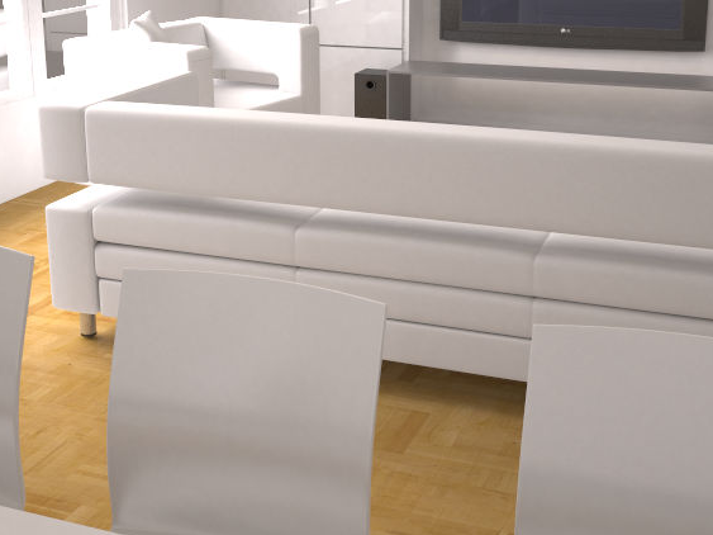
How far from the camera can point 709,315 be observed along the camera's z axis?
3.11 m

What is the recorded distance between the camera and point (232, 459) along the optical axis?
6.17 ft

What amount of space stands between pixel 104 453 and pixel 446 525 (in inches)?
39.5

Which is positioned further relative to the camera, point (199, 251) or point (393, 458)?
point (199, 251)

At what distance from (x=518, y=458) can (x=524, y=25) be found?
4.40 meters

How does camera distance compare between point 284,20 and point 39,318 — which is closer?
point 39,318

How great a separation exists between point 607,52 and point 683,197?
4.20 metres

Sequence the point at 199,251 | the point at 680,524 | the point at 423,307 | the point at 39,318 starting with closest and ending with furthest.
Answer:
the point at 680,524 < the point at 423,307 < the point at 199,251 < the point at 39,318

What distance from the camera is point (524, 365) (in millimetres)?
3352

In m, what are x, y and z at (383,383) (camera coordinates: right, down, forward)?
(0.08, 0.37, 3.65)

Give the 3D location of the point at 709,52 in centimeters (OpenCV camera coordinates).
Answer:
(215, -130, 678)

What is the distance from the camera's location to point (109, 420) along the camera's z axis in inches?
75.7

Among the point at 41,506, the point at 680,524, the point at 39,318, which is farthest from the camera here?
the point at 39,318

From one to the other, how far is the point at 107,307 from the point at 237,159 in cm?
77

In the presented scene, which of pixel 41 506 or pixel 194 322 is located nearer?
pixel 194 322

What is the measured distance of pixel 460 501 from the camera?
2.99 metres

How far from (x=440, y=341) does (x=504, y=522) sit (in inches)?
27.0

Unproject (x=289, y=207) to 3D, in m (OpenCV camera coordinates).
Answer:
(-0.22, -0.20, 3.69)

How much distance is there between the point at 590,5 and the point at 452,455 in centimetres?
439

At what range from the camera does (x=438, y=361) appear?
3.45 m

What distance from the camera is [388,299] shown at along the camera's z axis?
344cm

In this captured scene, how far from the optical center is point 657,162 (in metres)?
3.02

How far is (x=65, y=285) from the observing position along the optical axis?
3.87 metres
